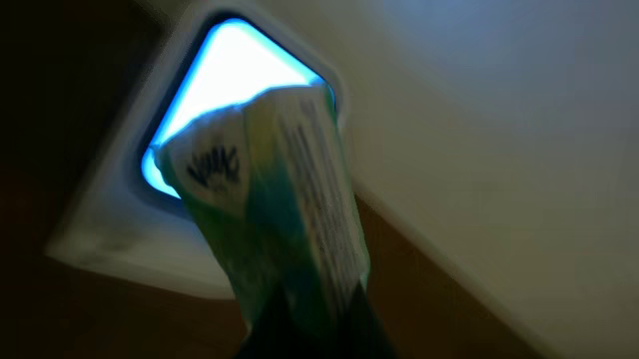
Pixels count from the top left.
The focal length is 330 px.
- What depth does the camera see the spot at (71, 227) at in cm?
- 15.3 cm
- How far is it from the spot at (121, 65) over to the spot at (98, 282) in cm?
- 12.0 cm
- For this image, determine the depth of the spot at (427, 281). Report lengths in cm.
- 32.9 cm
- The spot at (433, 269) or the spot at (91, 142), farther from camera?
- the spot at (433, 269)
- Quick one: depth of the spot at (98, 282) in cm?
- 15.4 cm
- How far does the camera sit from the spot at (121, 65) in cm?
- 18.5 cm
- How far into the scene is the spot at (113, 301), counting from the camera in cm?
- 15.6 cm
